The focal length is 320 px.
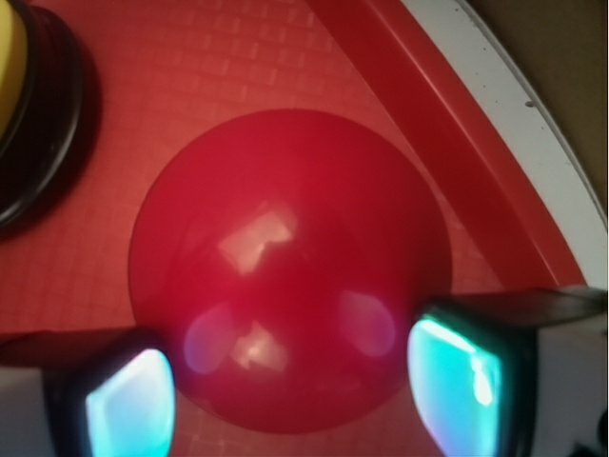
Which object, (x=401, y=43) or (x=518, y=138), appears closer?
(x=401, y=43)

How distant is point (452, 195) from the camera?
0.10 m

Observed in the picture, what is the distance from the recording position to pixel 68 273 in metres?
0.10

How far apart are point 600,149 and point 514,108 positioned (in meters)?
0.04

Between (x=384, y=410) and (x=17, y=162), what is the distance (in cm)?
13.2

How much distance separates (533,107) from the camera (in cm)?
11.3

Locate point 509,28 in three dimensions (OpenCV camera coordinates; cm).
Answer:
(8.2, -7.6, 10.6)

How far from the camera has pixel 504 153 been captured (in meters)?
0.09

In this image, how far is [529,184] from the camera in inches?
3.38

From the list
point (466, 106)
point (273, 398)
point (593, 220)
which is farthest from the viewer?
point (593, 220)

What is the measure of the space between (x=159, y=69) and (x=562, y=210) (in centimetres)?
15.6

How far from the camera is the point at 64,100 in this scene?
0.09m

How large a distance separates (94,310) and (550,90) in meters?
0.18

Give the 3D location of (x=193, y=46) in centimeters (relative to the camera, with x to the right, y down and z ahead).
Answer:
(-3.3, -6.5, 10.6)

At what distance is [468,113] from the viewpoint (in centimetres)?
8.7

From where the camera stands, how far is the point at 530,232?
86 millimetres

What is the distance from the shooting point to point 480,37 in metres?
0.11

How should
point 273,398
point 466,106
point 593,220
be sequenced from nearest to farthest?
1. point 273,398
2. point 466,106
3. point 593,220

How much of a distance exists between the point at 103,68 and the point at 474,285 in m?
0.15

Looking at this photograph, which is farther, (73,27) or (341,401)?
(73,27)

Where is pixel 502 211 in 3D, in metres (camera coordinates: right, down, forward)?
(0.063, -0.006, 0.089)
